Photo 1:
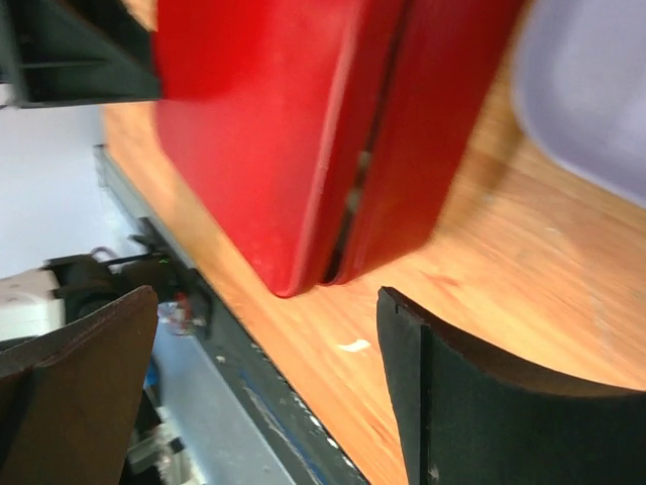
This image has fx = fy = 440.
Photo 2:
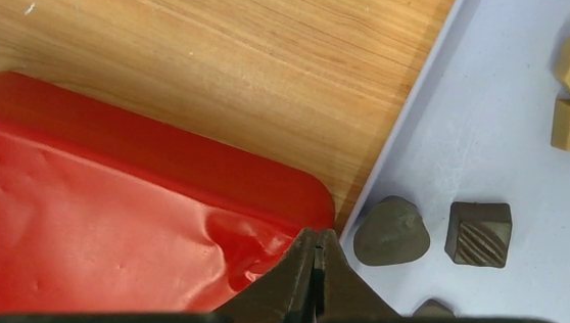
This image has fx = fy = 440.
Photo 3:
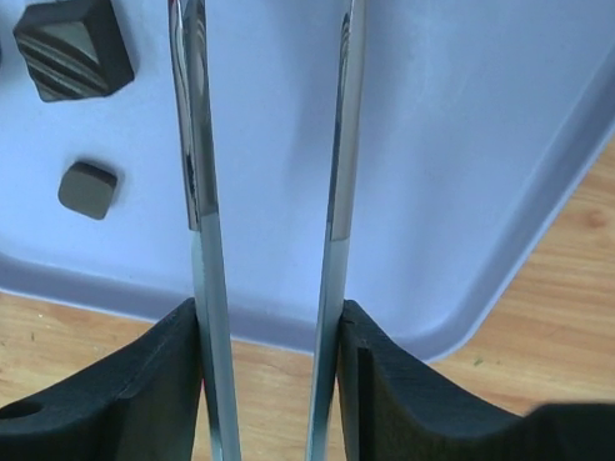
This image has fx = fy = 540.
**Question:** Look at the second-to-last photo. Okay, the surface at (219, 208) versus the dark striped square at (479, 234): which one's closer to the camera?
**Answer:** the surface at (219, 208)

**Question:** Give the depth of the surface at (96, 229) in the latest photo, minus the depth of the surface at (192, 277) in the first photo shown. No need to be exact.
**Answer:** -30 cm

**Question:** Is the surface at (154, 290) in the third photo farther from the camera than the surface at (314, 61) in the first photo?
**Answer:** yes

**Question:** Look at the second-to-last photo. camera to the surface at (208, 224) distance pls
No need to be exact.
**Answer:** 15 cm

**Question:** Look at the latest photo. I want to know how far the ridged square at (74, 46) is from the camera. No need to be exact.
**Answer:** 15 cm

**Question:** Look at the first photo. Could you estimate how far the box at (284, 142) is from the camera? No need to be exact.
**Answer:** 16 cm

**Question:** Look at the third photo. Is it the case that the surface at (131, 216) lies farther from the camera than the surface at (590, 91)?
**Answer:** yes

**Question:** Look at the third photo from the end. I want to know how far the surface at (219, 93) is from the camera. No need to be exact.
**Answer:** 20 cm

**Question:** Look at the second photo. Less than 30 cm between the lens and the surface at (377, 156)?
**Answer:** yes

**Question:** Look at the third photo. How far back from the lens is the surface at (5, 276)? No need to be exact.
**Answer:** 22 cm

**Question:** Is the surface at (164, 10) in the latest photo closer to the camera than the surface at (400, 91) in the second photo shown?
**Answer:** yes

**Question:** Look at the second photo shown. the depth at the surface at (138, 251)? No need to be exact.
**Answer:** 16 cm

